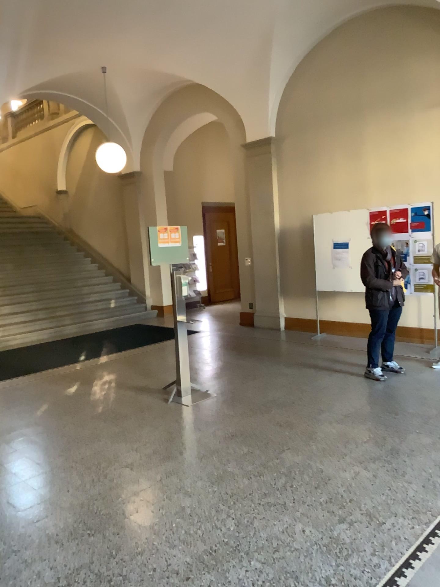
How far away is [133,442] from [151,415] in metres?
0.62

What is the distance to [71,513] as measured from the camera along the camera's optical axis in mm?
2984

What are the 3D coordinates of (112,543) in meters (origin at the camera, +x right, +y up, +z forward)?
(-0.58, -1.40, 2.67)

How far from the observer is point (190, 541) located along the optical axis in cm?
265

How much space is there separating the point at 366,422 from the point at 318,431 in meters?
0.45

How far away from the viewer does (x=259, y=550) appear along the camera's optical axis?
254 cm

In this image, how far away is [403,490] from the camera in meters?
3.02

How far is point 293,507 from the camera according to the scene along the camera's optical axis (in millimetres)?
2918

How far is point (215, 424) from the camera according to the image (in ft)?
14.0

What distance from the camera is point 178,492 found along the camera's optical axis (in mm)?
3158

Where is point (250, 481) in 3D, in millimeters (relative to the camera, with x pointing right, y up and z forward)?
(204, -1291, 3252)

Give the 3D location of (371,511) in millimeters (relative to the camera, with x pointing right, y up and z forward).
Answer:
(876, -1290, 2818)

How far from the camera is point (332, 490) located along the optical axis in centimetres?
307

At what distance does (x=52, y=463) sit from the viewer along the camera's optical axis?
3.70 m
